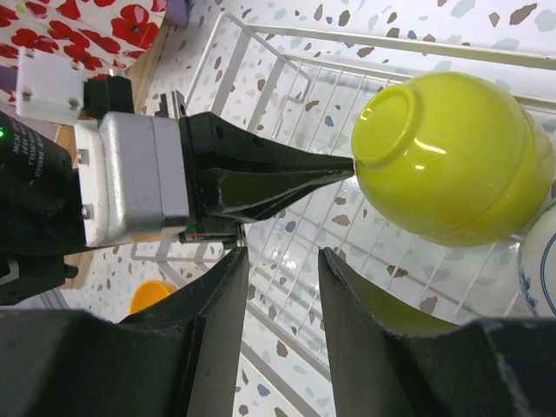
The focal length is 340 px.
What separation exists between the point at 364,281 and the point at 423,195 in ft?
0.371

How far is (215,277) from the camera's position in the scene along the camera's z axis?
105 mm

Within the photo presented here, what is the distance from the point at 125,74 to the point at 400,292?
22.76 inches

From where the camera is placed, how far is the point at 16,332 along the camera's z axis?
0.110 feet

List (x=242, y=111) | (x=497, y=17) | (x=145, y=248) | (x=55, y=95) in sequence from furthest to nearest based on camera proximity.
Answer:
(x=145, y=248) > (x=242, y=111) > (x=497, y=17) > (x=55, y=95)

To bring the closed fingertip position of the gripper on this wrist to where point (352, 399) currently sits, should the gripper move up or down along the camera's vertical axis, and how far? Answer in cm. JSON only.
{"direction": "down", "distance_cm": 2.6}

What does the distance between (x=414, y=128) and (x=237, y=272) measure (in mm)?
137

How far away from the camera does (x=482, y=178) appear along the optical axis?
179mm

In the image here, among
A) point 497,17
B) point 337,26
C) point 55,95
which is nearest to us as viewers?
point 55,95

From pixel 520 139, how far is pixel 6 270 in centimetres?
29.4

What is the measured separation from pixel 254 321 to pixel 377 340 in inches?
14.86

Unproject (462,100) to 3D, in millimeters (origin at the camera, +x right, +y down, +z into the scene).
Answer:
(99, -63, 188)

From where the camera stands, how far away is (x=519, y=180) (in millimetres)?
181

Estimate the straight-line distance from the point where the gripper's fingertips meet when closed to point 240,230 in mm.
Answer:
103

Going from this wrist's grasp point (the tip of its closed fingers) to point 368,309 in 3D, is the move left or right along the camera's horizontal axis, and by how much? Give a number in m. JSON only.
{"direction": "right", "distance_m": 0.021}

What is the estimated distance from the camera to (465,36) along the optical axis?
1.003 feet

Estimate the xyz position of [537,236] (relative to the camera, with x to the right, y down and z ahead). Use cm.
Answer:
(14.0, 1.3, 18.7)

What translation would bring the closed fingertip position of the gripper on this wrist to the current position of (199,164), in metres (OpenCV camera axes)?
(-0.042, -0.043, 0.023)

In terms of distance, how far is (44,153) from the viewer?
0.165m

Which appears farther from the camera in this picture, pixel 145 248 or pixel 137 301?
pixel 145 248

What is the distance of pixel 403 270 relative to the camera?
315mm

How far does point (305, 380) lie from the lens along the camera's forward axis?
0.363 meters

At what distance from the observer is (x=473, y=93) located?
189 mm

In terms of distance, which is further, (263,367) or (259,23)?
(259,23)

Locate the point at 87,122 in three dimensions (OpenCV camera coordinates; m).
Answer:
(-0.067, -0.031, 0.115)

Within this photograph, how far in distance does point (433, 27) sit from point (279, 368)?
1.278ft
